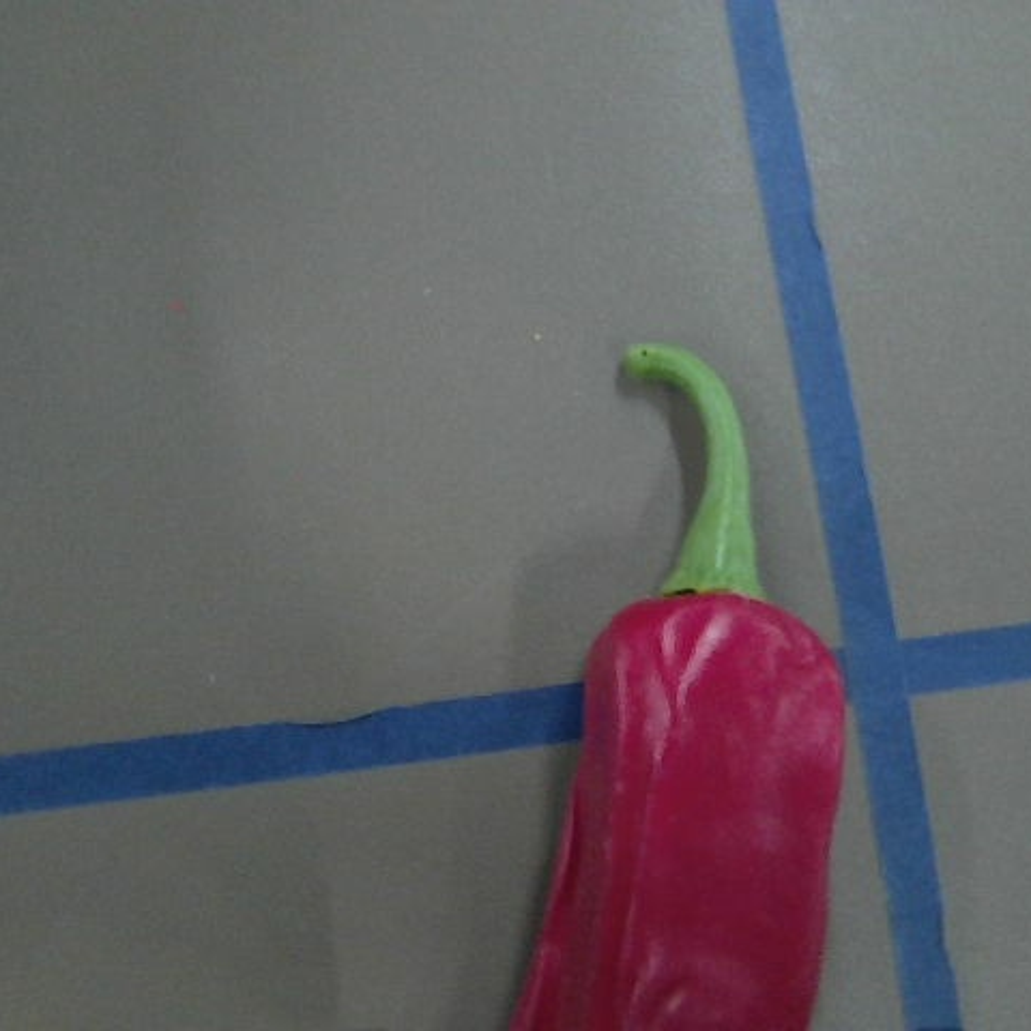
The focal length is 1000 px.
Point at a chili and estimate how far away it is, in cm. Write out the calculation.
Pixel: (696, 840)
Endpoints: (585, 687), (845, 731)
Apparent size = √((845 − 585)² + (731 − 687)²) = 264 px
Physical size ≈ 4.0 cm
Depth = focal length × physical size ÷ apparent size = 1000 × 4.0 ÷ 264 = 15.2 cm
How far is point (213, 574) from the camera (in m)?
0.175
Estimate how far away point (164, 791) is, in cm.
17.0
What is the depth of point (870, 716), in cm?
17.5
